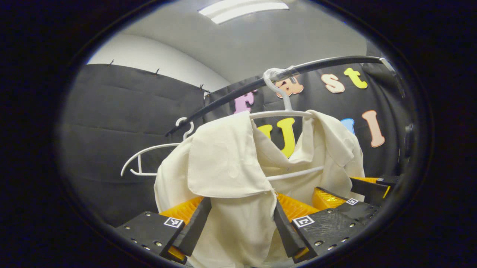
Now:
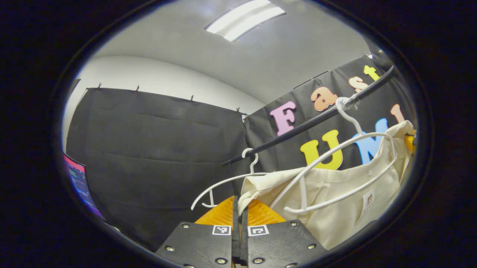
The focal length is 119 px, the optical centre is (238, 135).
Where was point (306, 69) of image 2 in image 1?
[285, 60]
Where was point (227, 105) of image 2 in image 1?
[192, 81]
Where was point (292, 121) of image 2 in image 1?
[250, 103]
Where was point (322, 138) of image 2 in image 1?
[277, 124]
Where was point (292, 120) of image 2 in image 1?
[251, 102]
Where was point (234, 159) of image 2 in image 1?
[173, 129]
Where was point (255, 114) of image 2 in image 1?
[217, 92]
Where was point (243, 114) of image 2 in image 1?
[205, 91]
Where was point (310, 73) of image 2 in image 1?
[288, 64]
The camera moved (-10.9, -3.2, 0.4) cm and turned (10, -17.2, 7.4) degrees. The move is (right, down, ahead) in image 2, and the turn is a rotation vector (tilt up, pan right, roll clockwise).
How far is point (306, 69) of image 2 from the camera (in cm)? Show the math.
In image 1: (285, 60)
Lens distortion: too large to triangulate
Estimated depth ~ 189.1 cm
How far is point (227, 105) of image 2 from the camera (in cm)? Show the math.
In image 1: (192, 81)
Lens distortion: too large to triangulate
Estimated depth ~ 181.2 cm
